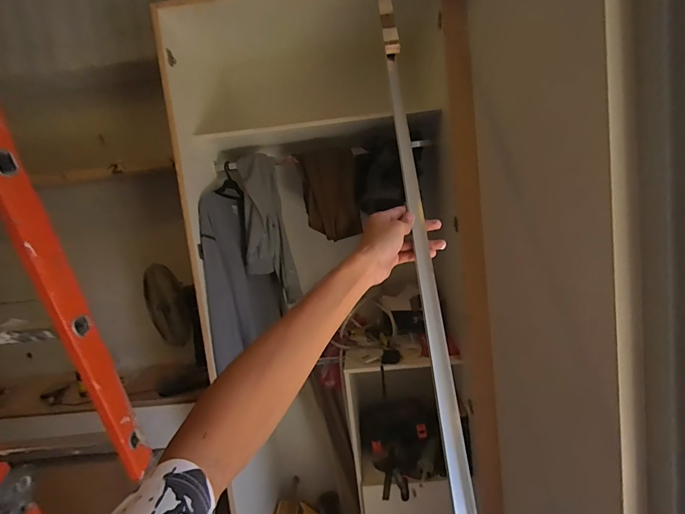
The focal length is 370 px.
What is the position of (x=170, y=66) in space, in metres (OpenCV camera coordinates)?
(-0.596, -0.660, 1.266)

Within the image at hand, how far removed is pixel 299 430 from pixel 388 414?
2.157ft

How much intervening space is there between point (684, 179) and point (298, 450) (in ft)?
6.84

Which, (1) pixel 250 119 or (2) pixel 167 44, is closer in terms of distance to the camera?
(2) pixel 167 44

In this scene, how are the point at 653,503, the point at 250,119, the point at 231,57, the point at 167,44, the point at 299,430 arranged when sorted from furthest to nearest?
1. the point at 299,430
2. the point at 250,119
3. the point at 231,57
4. the point at 167,44
5. the point at 653,503

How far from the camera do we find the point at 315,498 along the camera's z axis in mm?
1989

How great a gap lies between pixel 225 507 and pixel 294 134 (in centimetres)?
155.2

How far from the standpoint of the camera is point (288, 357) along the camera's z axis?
383 mm

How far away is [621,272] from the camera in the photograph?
0.56 m

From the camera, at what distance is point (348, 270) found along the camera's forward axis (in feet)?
1.41

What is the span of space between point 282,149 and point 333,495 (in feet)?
5.74

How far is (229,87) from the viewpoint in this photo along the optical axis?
1.63 m

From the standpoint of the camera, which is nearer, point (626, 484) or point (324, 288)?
point (324, 288)

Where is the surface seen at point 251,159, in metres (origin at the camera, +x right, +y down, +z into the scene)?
(-0.367, -0.393, 1.479)

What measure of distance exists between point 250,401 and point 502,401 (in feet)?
3.65

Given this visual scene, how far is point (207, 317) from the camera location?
1369 millimetres

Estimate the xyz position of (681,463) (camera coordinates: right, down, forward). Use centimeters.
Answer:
(49.4, 30.1, 54.0)

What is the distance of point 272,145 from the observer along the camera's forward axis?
1642 millimetres

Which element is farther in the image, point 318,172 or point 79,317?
point 318,172

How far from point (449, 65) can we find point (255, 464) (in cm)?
212.1

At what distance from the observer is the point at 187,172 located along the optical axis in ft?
4.47

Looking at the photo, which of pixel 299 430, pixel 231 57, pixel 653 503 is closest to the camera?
pixel 653 503

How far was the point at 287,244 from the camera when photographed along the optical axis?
1.53m
